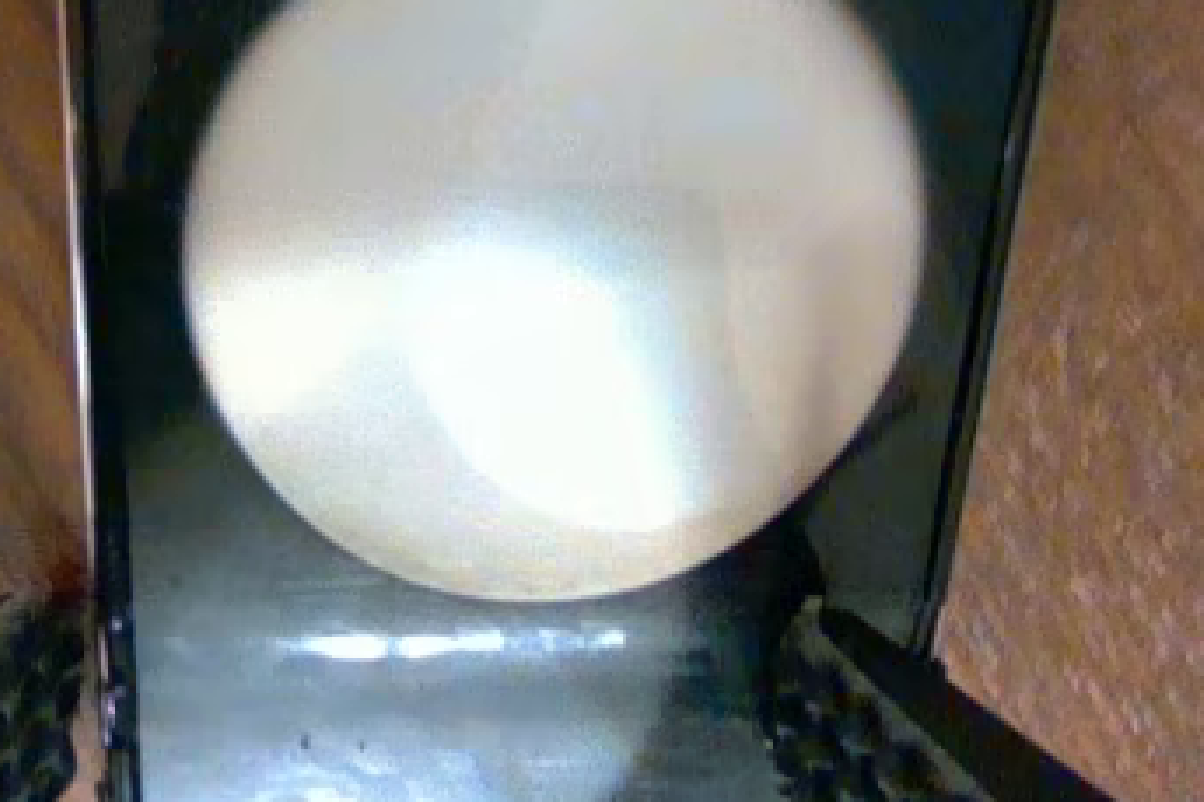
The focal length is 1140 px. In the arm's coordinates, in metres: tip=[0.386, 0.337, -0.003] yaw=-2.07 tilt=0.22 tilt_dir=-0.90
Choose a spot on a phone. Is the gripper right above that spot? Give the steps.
Phone: pixel (379, 730)
Where the gripper would land: (432, 650)
Offset right in the picture ≈ -0.004 m
Offset up in the picture ≈ -0.008 m
Picture right, in the arm's axes = (cos(yaw), sin(yaw)) = (cos(-2.07), sin(-2.07)) = (-0.479, -0.878)
Picture up, in the arm's axes = (-sin(yaw), cos(yaw)) = (0.878, -0.479)
Move = offset right × picture right + offset up × picture up = -0.004 × (-0.479, -0.878) + (-0.008) × (0.878, -0.479) = (-0.005, 0.007) m
Goal = tip + move = (0.386, 0.337) + (-0.005, 0.007) = (0.381, 0.344) m
Length of the move = √((-0.005)² + 0.007²) = 0.009 m
Lined up (within 0.02 m)? 0.009 < 0.02, so yes
